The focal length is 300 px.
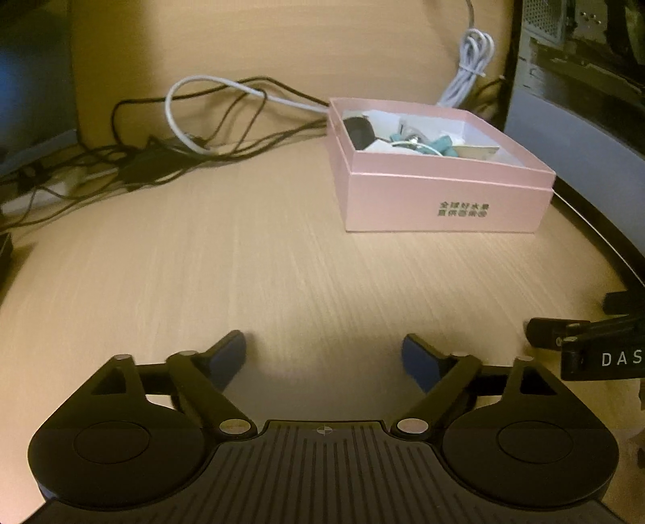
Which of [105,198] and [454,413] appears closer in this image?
[454,413]

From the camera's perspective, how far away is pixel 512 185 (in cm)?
21.6

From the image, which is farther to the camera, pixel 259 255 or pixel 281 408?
pixel 259 255

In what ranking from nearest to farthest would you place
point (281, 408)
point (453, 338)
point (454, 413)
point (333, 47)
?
point (454, 413) → point (281, 408) → point (453, 338) → point (333, 47)

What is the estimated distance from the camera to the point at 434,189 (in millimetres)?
217

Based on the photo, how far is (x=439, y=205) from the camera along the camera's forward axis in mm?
227

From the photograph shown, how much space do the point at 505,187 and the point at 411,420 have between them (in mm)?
229

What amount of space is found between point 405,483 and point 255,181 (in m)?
0.31

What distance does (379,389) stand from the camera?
0.479ft

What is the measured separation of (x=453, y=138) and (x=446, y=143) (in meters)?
0.11

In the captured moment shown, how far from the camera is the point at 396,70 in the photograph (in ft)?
1.19

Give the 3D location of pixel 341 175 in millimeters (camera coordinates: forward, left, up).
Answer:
(252, -15, 80)

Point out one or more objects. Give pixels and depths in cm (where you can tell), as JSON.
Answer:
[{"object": "pink cardboard box", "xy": [444, 202], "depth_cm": 22.5}, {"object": "dark monitor", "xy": [34, 87]}, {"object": "bundled white cable", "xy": [472, 69]}]

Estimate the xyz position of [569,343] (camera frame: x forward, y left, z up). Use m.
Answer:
(0.113, -0.125, -0.038)

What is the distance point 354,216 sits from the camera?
0.761 ft

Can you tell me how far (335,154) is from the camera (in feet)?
0.93

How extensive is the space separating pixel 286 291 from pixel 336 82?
323 mm

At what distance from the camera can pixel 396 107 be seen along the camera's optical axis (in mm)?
344
